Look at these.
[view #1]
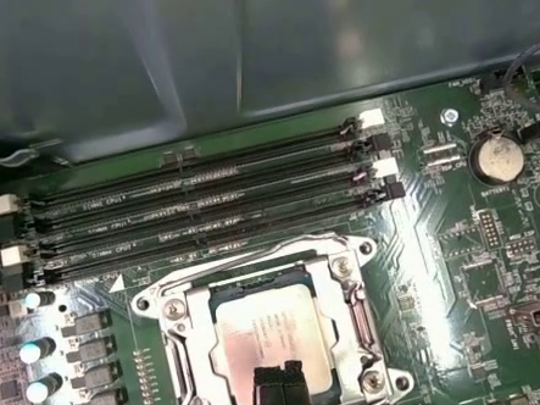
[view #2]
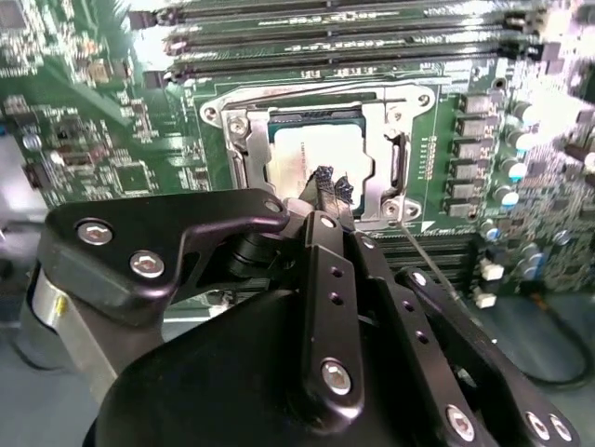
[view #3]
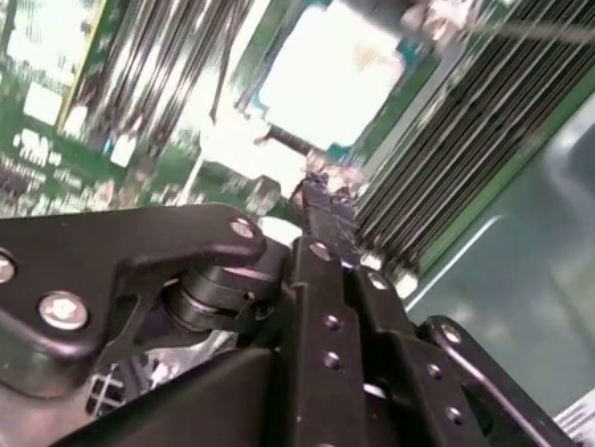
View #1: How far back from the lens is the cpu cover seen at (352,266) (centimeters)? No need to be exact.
20 cm
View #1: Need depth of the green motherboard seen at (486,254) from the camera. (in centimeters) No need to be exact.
21 cm
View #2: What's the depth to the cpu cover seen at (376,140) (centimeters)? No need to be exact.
16 cm
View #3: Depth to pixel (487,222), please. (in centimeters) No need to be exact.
23 cm
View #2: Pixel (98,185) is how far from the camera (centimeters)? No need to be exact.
19 cm
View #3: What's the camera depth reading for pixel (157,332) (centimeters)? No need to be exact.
10 cm
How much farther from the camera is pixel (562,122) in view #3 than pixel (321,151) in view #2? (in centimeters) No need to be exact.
5 cm
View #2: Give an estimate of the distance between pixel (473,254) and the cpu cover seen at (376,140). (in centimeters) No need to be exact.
8 cm
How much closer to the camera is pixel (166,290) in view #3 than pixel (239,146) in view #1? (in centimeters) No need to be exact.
10 cm
